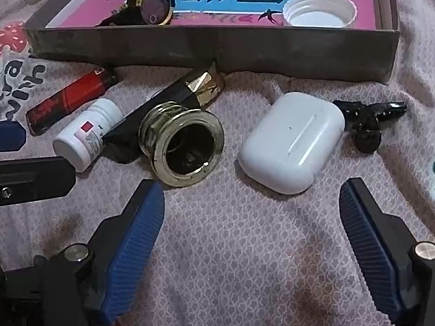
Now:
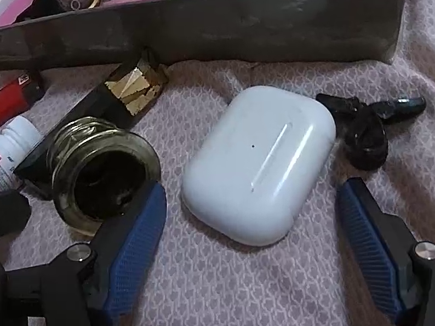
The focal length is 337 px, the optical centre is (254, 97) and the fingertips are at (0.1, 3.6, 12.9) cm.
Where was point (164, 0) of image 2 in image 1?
[225, 26]
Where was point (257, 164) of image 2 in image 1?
[291, 140]
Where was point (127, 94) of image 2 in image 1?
[199, 90]
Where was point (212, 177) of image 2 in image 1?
[260, 149]
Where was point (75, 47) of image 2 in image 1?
[154, 52]
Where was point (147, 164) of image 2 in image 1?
[216, 137]
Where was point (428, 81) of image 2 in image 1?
[410, 97]
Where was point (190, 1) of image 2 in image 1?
[246, 30]
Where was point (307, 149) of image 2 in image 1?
[325, 134]
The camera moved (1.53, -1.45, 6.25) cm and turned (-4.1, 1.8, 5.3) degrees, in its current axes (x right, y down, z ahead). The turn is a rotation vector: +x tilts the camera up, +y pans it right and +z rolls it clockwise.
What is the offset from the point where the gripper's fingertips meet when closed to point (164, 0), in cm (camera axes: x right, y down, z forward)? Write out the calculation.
Same point in image 1: (225, 26)
Lens distortion: too large to triangulate
Estimated depth ~ 12.9 cm
Right of the camera ~ -3.7 cm
Down from the camera ~ -3.9 cm
From the fingertips = (right, down, depth) - fingertips = (-3.7, -3.9, 12.9) - (0.1, 3.6, 12.9) = (-3.8, -7.5, 0.0) cm
Would closing now pinch that exact spot? no
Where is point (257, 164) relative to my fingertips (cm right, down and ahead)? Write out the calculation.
Same point in image 1: (291, 140)
Lens distortion: small
Corrected for the turn = (291, 140) rotated by (4.1, -1.8, -5.3) degrees = (283, 113)
Disparity in y = 113 - 164 = -51 px
Pixels from centre = 113 - 97 = 16 px
Depth = (focal length * move down - pixels from centre * move ahead) / disparity = (337 * (-1.45) - 16 * 6.25) / (-51) = (-488.65 - 100) / (-51) = -588.65 / (-51) = 11.5 cm
Right of the camera = (x - centre x) * depth / focal length = (257 - 254) * 11.5 / 337 = 0.1 cm
Down from the camera = (y - centre y) * depth / focal length = (164 - 97) * 11.5 / 337 = 2.3 cm
From the fingertips = (right, down, depth) - fingertips = (0.1, 2.3, 11.5) - (0.1, 3.6, 12.9) = (0.0, -1.3, -1.4) cm
Would closing now pinch that exact spot? maybe
